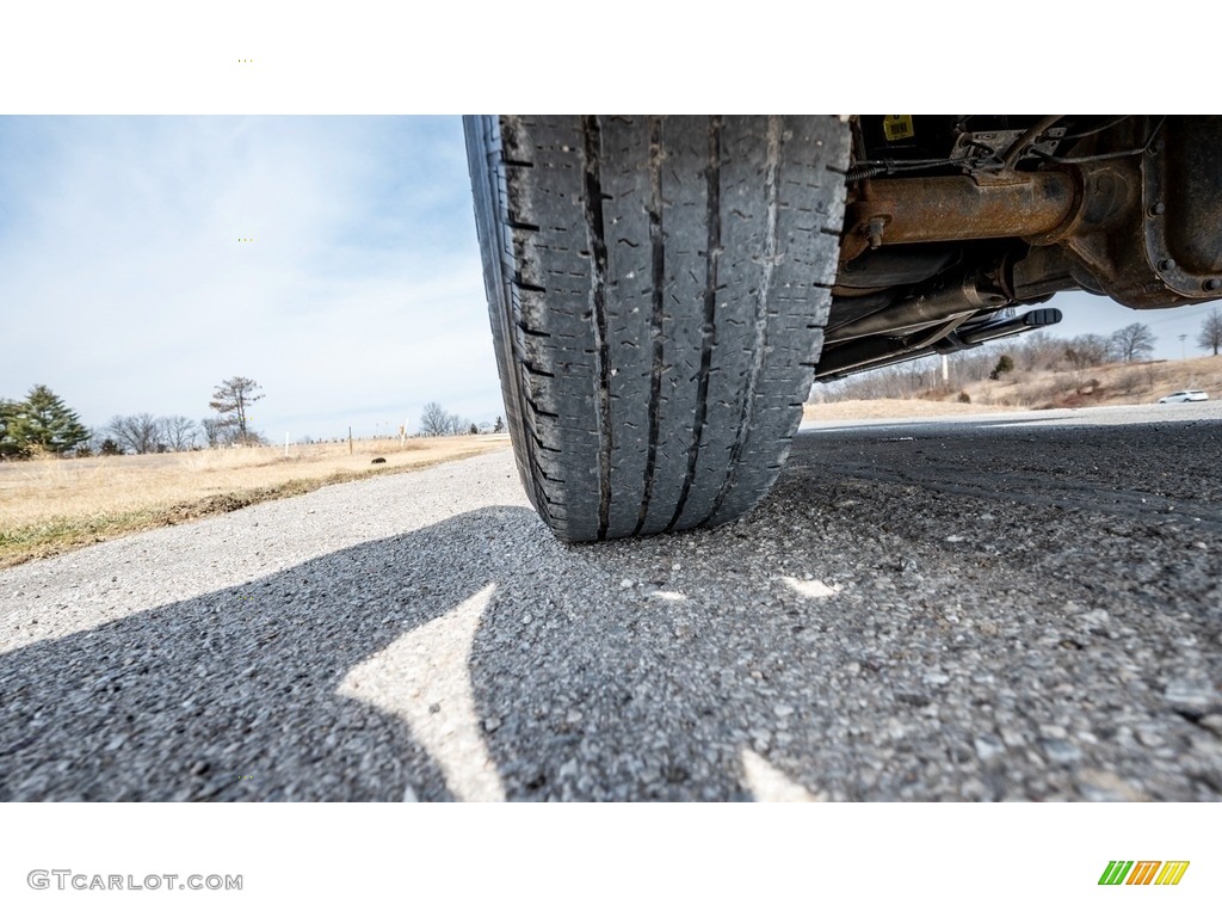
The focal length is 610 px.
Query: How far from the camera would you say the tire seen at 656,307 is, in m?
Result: roughly 0.480 m
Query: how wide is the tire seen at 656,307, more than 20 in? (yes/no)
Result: no
